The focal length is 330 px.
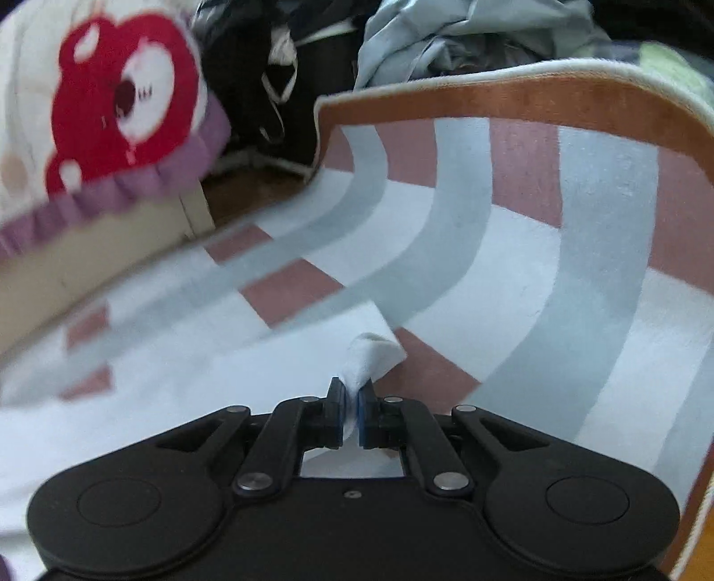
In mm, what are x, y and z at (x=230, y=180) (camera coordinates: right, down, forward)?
(-213, -232, 536)

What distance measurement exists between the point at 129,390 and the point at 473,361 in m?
0.24

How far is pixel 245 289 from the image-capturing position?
28.0 centimetres

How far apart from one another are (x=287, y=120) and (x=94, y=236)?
0.28m

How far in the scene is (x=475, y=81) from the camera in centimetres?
16.8

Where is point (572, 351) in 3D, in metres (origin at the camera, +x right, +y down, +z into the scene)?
(0.132, 0.024, 0.164)

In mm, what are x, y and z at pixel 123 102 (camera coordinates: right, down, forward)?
(-235, -217, 235)

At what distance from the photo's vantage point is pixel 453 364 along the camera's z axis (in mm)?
192

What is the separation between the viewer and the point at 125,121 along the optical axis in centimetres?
24.6

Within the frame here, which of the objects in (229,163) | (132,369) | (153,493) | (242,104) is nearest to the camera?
(153,493)

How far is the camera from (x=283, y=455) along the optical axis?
0.07 meters

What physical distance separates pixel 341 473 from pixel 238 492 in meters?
0.10

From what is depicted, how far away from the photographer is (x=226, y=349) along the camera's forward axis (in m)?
0.23

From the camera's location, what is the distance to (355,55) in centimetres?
26.6

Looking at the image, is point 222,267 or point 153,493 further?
point 222,267

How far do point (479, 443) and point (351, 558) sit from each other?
44mm

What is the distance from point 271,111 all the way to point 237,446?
1.403 ft

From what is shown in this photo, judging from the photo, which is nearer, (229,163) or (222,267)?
(222,267)

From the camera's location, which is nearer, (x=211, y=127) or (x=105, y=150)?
(x=105, y=150)

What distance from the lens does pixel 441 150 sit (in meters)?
0.23

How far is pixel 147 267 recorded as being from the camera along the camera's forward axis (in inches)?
13.80

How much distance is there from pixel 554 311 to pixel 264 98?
1.309 feet

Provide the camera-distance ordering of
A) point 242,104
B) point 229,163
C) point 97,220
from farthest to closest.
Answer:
1. point 229,163
2. point 242,104
3. point 97,220
